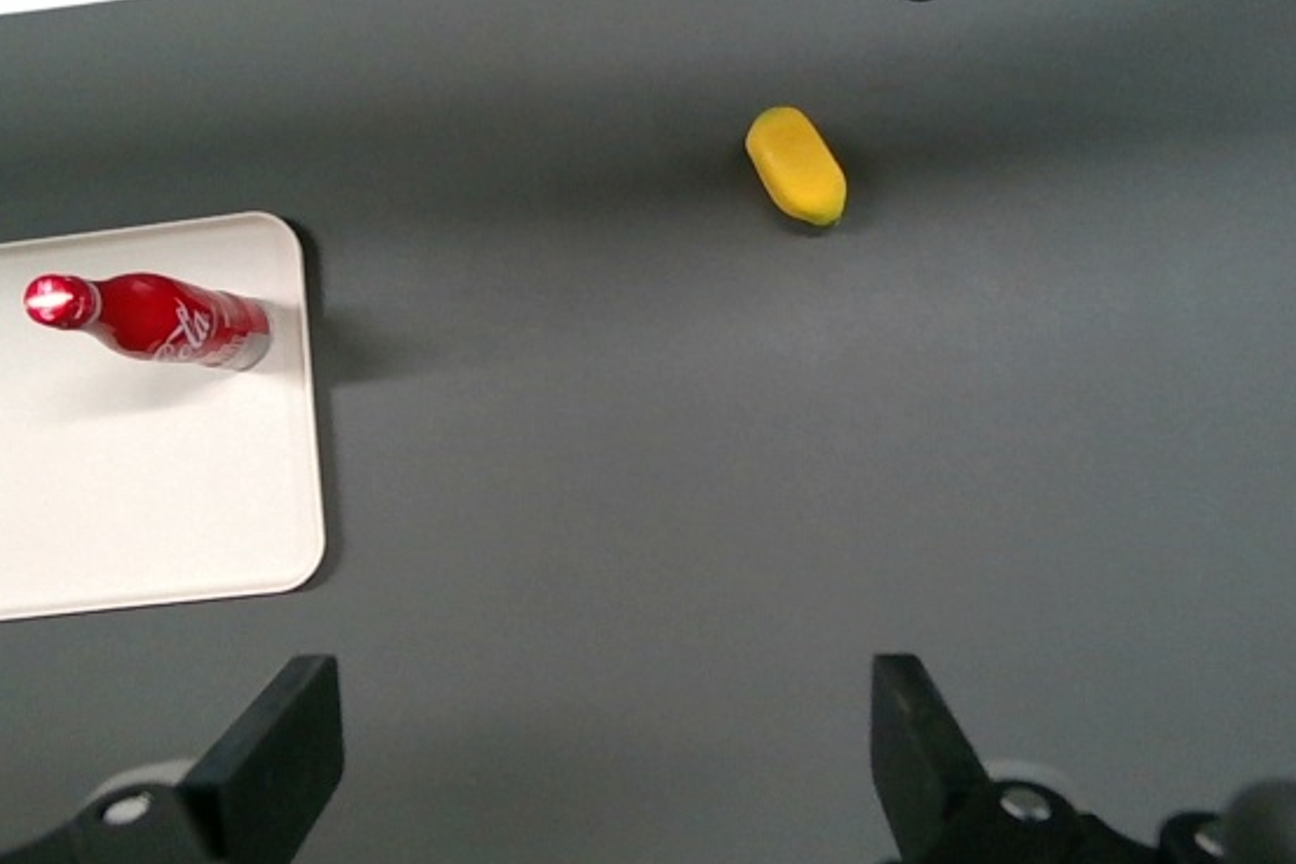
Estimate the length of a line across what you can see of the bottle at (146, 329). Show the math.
Real span ≈ 4.9 cm
Opposite edges: (143, 359), (152, 275)
Span in pixels = √((152 - 143)² + (359 - 275)²) = 84 px
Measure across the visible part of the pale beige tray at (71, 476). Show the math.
Real span ≈ 26.8 cm
Opposite edges: (76, 238), (114, 608)
Span in pixels = √((114 - 76)² + (608 - 238)²) = 372 px
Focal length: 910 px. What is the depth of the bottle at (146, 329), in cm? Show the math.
Distance from the camera = focal length × real span / span in pixels = 910 × 4.9 / 84 = 53.1 cm
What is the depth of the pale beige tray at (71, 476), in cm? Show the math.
Distance from the camera = focal length × real span / span in pixels = 910 × 26.8 / 372 = 65.6 cm
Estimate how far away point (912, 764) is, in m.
0.112
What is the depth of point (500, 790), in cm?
61.2
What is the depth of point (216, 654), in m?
0.628
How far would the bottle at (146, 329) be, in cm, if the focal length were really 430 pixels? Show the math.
Distance from the camera = focal length × real span / span in pixels = 430 × 4.9 / 84 = 25.1 cm
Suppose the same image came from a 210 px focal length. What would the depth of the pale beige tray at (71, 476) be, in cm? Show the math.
Distance from the camera = focal length × real span / span in pixels = 210 × 26.8 / 372 = 15.1 cm
